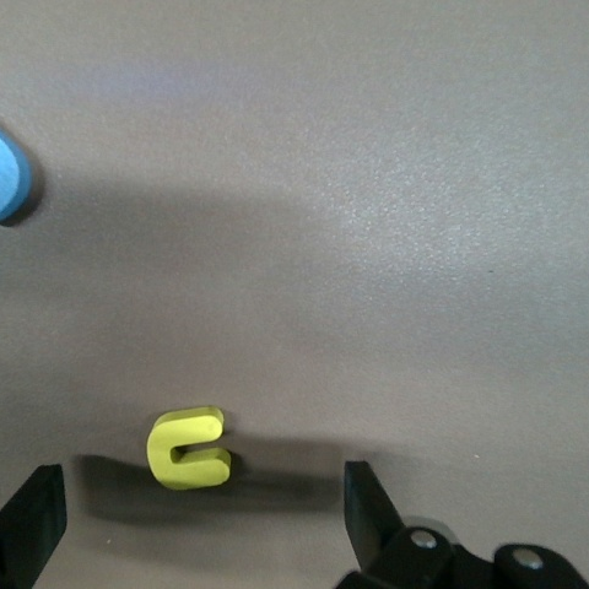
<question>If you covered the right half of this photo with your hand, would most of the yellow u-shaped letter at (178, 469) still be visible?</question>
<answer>Yes.</answer>
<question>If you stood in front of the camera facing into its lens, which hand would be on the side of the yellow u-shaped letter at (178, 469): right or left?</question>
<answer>Right.</answer>
